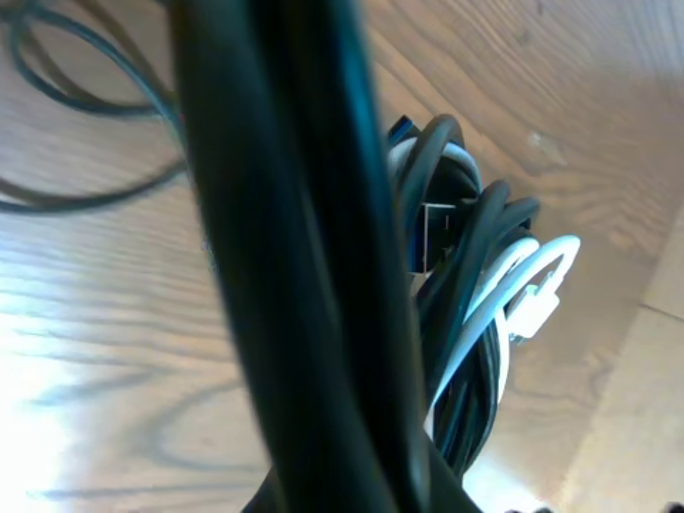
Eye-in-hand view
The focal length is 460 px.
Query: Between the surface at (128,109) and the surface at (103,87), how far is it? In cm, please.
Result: My estimate is 1.2 cm.
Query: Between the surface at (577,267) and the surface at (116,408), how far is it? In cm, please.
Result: My estimate is 52.4 cm.
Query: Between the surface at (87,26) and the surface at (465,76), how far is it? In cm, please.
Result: My estimate is 24.0 cm.
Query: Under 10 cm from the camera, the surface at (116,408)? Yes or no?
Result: no
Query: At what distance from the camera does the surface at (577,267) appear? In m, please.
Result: 0.562 m, roughly.
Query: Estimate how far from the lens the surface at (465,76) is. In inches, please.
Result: About 12.9 in.
